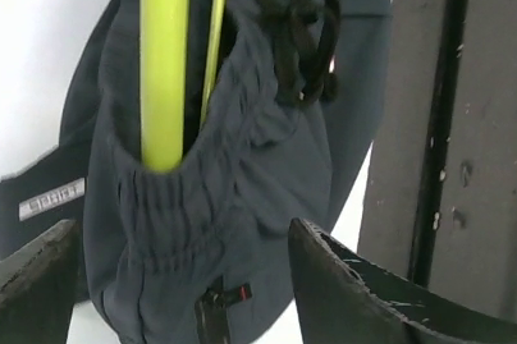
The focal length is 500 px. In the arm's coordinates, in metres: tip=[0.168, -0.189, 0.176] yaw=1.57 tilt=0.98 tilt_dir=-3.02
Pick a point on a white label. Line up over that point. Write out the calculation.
White label: at (73, 189)
Spot straight below the gripper: (232, 225)
Offset right in the picture ≈ -0.092 m
Offset up in the picture ≈ 0.022 m
Picture right, in the arm's axes = (cos(yaw), sin(yaw)) = (cos(1.57), sin(1.57)) = (0.001, 1.000)
Picture up, in the arm's axes = (-sin(yaw), cos(yaw)) = (-1.000, 0.001)
Move = offset right × picture right + offset up × picture up = -0.092 × (0.001, 1.000) + 0.022 × (-1.000, 0.001) = (-0.022, -0.092) m
Target = tip + move = (0.168, -0.189) + (-0.022, -0.092) = (0.146, -0.281) m
Length of the move = √((-0.022)² + (-0.092)²) = 0.095 m
Already lined up (within 0.02 m)? 0.095 ≥ 0.02, so no
